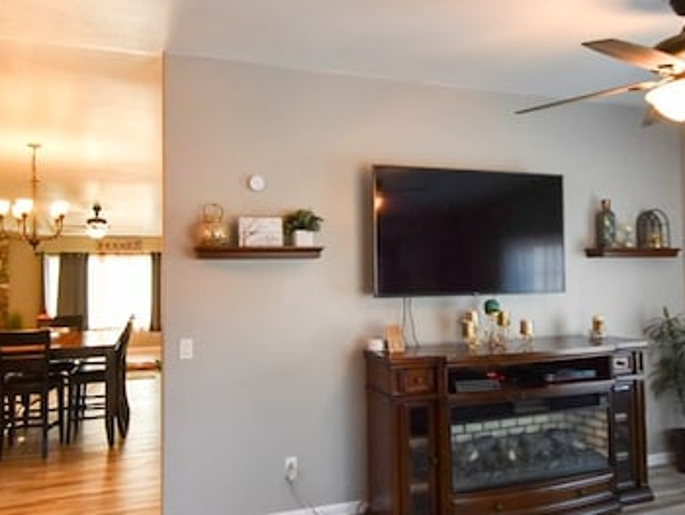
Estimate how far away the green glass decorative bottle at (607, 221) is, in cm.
414.1
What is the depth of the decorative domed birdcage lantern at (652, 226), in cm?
432.0
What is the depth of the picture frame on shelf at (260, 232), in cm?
326.8
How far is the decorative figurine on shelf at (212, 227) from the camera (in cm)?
323.1
